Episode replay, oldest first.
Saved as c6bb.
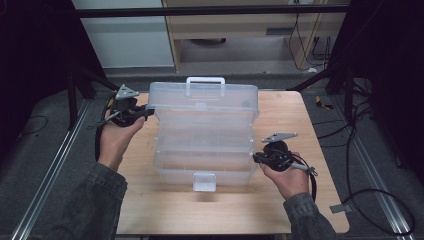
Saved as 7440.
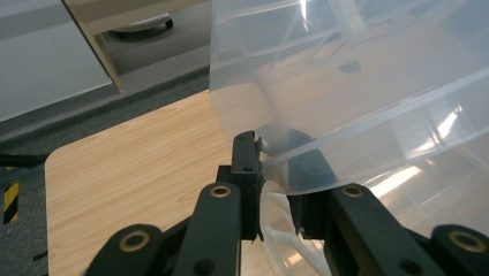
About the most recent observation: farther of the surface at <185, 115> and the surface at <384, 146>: surface at <185, 115>
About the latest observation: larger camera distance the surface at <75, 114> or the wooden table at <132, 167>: surface at <75, 114>
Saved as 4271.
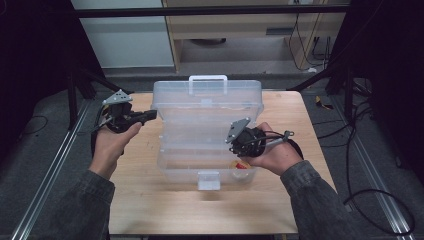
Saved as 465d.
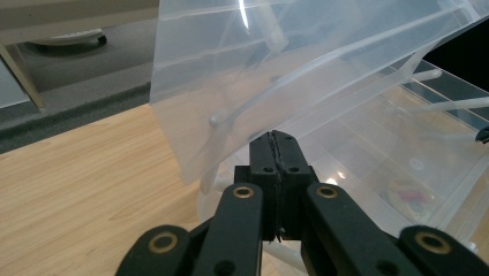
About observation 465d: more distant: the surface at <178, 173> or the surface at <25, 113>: surface at <25, 113>
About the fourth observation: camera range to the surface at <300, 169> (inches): 3.3
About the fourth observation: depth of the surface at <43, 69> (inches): 55.8
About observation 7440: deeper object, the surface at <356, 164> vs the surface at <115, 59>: surface at <115, 59>
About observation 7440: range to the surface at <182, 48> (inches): 62.6
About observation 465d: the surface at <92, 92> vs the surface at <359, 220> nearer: surface at <359, 220>
